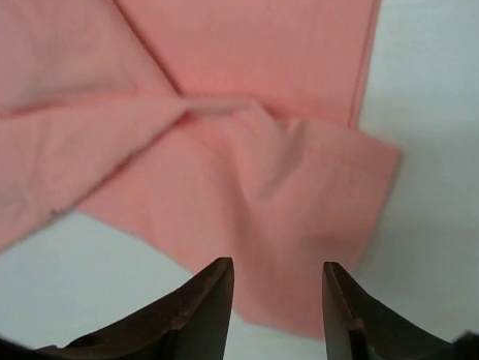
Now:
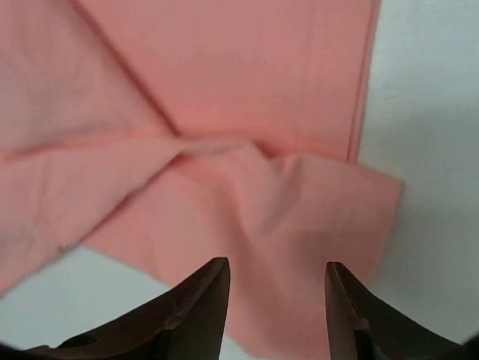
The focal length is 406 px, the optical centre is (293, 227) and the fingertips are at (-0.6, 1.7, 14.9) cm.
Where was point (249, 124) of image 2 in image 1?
[255, 87]
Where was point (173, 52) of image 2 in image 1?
[183, 12]
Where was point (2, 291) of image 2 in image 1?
out of view
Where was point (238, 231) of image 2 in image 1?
[238, 195]
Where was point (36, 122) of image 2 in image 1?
[38, 77]
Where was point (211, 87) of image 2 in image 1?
[219, 48]
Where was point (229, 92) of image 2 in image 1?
[237, 54]
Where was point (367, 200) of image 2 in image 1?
[365, 167]
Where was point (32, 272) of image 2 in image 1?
[21, 237]
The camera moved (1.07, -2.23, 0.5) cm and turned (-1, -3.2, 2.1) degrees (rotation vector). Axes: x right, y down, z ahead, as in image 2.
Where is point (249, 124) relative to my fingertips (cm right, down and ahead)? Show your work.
Match in image 1: (255, 87)
Lens distortion: small
Corrected for the turn = (255, 87) rotated by (1, 3.2, -2.1) degrees = (272, 81)
Disparity in y = 81 - 124 = -43 px
Pixels from centre = 81 - 227 = -146 px
Depth = (focal length × move down - pixels from centre × move ahead) / disparity = (406 × (-2.23) - (-146) × 0.5) / (-43) = (-905.38 - (-73)) / (-43) = -832.38 / (-43) = 19.4 cm
Right of the camera = (x - centre x) × depth / focal length = (249 - 293) × 19.4 / 406 = -2.1 cm
Down from the camera = (y - centre y) × depth / focal length = (124 - 227) × 19.4 / 406 = -4.9 cm
Offset = (right, down, depth) - fingertips = (-2.1, -4.9, 19.4) - (-0.6, 1.7, 14.9) = (-1.5, -6.6, 4.5) cm
Between the fingers? no
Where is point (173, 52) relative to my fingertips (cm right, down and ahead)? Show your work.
Match in image 1: (183, 12)
Lens distortion: small
Corrected for the turn = (183, 12) rotated by (1, 3.2, -2.1) degrees = (198, 10)
Disparity in y = 10 - 52 = -42 px
Pixels from centre = 10 - 227 = -217 px
Depth = (focal length × move down - pixels from centre × move ahead) / disparity = (406 × (-2.23) - (-217) × 0.5) / (-42) = (-905.38 - (-108.5)) / (-42) = -796.88 / (-42) = 19.0 cm
Right of the camera = (x - centre x) × depth / focal length = (173 - 293) × 19.0 / 406 = -5.6 cm
Down from the camera = (y - centre y) × depth / focal length = (52 - 227) × 19.0 / 406 = -8.2 cm
Offset = (right, down, depth) - fingertips = (-5.6, -8.2, 19.0) - (-0.6, 1.7, 14.9) = (-5.0, -9.9, 4.1) cm
Between the fingers? no
